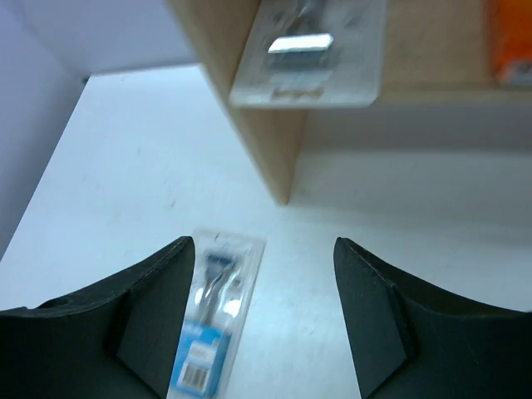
The orange box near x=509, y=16, relative to the gripper: left side or right side?
Right.
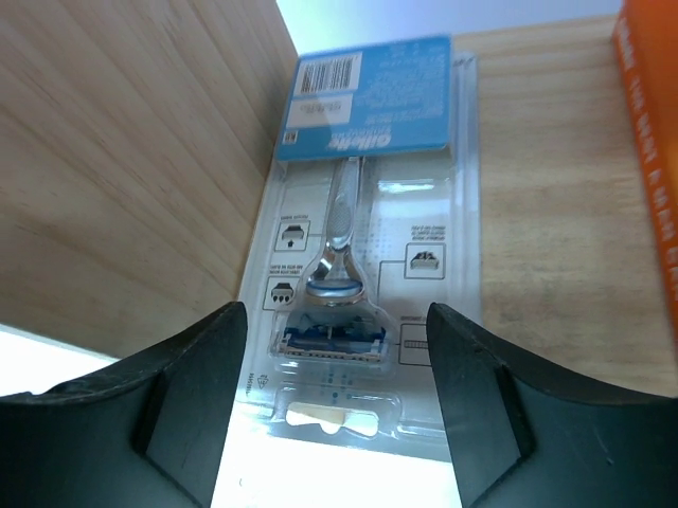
The orange box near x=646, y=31, relative to the gripper: left side or right side?
Right.
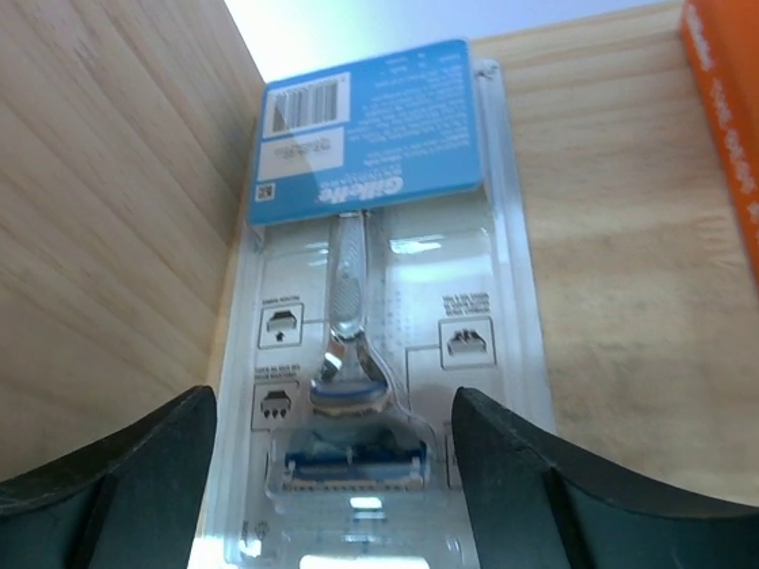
The orange box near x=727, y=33, relative to the gripper: left side or right side?
Right.
